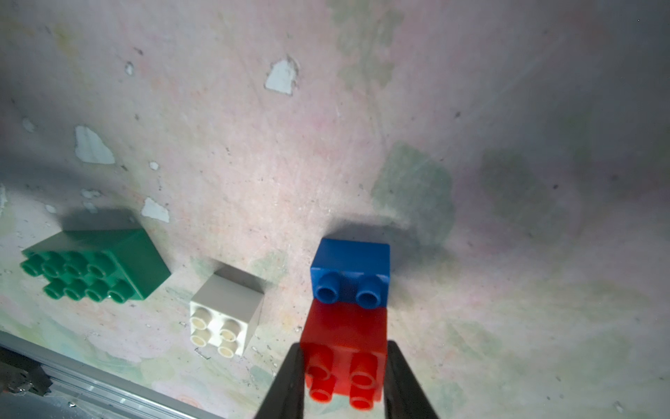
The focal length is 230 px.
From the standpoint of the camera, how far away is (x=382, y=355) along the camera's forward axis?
0.080m

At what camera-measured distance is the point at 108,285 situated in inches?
4.99

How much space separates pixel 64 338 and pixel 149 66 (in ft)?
0.888

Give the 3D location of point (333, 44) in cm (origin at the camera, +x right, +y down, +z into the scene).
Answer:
(-0.1, -5.0, 7.5)

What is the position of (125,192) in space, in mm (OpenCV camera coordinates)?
(-107, -10, 120)

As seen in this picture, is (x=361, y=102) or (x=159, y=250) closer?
(x=361, y=102)

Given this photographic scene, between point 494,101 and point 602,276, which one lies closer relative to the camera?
point 494,101

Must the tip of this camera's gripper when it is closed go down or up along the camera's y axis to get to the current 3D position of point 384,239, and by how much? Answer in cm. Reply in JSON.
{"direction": "up", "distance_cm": 4.0}

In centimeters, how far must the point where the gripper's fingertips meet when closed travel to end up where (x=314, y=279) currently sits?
2.7

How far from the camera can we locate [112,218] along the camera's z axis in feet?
0.430

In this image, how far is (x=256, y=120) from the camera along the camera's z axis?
3.55 inches

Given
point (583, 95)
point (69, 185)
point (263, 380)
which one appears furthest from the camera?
point (263, 380)

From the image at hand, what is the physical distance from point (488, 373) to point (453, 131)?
0.132 m

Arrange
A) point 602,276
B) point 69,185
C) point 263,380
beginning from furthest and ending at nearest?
point 263,380 > point 69,185 > point 602,276

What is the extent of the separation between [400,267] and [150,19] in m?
0.130

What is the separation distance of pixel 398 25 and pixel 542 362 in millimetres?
162

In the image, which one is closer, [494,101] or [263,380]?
[494,101]

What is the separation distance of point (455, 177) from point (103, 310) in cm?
25.4

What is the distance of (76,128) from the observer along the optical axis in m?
0.107

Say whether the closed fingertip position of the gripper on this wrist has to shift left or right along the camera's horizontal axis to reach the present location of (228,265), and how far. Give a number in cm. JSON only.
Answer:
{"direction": "left", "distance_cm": 6.1}

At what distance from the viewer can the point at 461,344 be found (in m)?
0.127

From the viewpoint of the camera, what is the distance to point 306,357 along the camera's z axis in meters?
0.085

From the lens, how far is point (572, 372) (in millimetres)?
122

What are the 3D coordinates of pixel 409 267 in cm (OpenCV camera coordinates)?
(3.4, 2.3, 10.9)

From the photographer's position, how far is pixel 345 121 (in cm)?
8.5

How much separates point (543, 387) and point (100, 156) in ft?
0.845

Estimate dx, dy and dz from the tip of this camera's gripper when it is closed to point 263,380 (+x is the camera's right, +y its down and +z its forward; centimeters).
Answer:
(-5.9, 7.2, 9.1)
